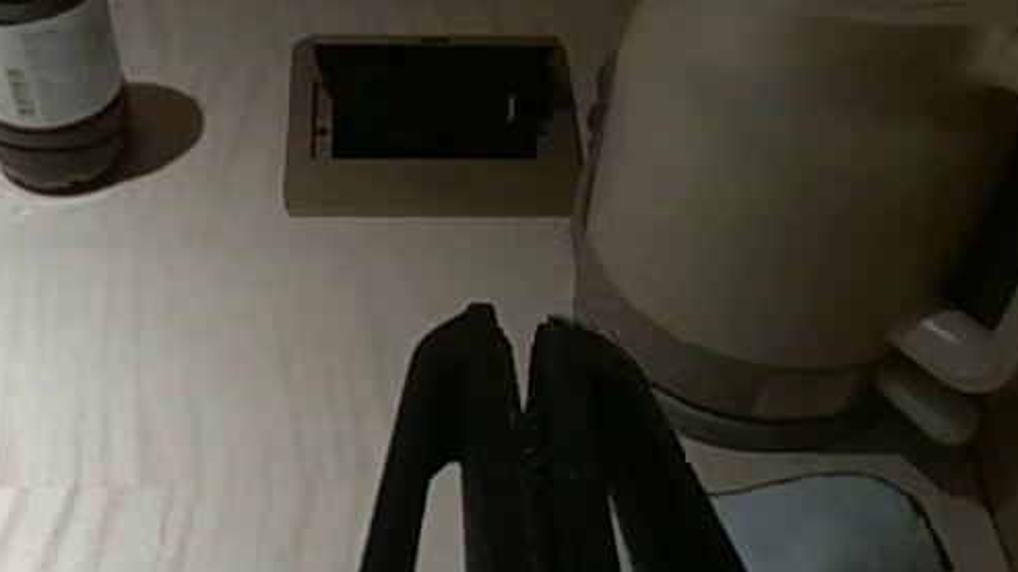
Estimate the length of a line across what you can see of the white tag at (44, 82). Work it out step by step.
Real span ≈ 4.4 cm
Opposite edges: (35, 21), (51, 126)
Span in the image = √((51 − 35)² + (126 − 21)²) = 106 px
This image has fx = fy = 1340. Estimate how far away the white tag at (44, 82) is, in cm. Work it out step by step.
Distance from the camera = focal length × real span ÷ span in the image = 1340 × 4.4 ÷ 106 = 55.6 cm
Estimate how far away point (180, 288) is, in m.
0.560
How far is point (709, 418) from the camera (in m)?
0.503
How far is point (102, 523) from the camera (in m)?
0.488
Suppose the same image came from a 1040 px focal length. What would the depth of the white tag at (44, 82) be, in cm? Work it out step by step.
Distance from the camera = focal length × real span ÷ span in the image = 1040 × 4.4 ÷ 106 = 43.2 cm
